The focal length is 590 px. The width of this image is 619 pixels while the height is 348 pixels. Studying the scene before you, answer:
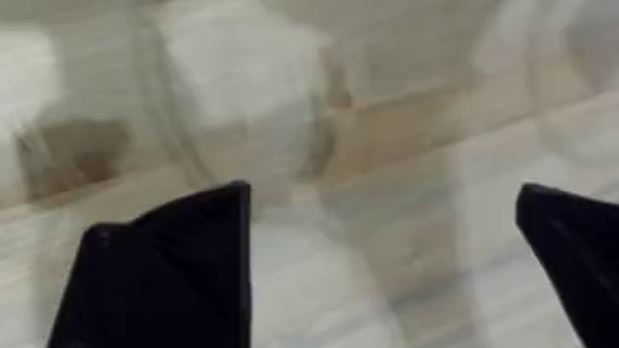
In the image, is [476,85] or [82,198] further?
[476,85]

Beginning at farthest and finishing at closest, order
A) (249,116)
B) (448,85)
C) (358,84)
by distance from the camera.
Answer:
(448,85)
(358,84)
(249,116)

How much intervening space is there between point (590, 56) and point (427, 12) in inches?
6.76

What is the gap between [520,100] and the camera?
48.8 cm

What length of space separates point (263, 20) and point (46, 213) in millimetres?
177

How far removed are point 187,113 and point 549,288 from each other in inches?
14.05

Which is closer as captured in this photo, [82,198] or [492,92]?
[82,198]

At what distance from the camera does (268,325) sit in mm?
409

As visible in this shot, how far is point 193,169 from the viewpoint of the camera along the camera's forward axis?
0.367m

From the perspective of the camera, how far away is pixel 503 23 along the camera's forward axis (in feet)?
1.541

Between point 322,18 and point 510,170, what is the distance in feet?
0.678

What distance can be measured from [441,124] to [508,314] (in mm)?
179

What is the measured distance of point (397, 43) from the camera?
42.6cm

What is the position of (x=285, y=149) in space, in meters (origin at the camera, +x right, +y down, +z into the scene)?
(-0.017, -0.016, 0.395)

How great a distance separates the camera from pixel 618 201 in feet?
1.840

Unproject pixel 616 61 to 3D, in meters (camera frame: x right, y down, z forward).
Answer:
(0.260, -0.097, 0.534)

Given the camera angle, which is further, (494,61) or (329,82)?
(494,61)

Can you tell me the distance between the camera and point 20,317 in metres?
0.331

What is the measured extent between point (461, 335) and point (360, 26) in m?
0.261

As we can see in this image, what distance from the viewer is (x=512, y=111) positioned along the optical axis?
1.594ft

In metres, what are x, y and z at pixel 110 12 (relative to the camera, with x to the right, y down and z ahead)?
(-0.114, -0.093, 0.330)

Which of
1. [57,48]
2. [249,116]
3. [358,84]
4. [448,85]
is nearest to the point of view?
[57,48]

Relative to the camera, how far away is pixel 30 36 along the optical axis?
0.312 m
